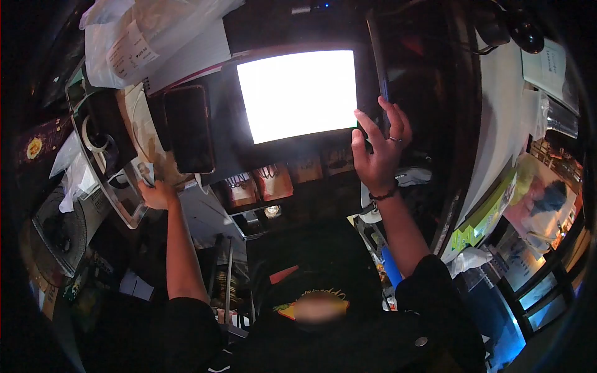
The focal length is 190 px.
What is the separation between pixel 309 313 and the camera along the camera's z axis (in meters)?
0.22

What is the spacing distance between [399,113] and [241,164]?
26.3cm

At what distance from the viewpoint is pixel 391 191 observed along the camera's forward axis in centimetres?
29.8

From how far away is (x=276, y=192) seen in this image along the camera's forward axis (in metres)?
0.41

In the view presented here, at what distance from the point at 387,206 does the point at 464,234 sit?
8.59 inches

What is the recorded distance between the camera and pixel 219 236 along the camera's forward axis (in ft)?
4.45

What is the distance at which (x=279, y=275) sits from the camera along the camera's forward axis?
37.6 cm

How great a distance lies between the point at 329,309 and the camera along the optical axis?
0.22 meters

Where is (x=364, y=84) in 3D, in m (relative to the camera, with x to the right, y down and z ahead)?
(0.088, -0.151, 0.247)

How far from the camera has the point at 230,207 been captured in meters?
0.42

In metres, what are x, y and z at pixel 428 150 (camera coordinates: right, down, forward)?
(0.407, -0.118, 0.532)

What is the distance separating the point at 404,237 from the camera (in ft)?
0.97

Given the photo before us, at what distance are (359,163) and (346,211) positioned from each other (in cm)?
20.5

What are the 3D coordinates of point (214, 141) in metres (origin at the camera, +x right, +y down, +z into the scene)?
(-0.145, -0.070, 0.272)

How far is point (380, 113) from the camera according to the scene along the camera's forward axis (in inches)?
10.76

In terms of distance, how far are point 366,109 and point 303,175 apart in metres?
0.20

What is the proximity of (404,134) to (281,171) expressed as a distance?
0.852 feet

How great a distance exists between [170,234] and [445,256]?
66.8 cm
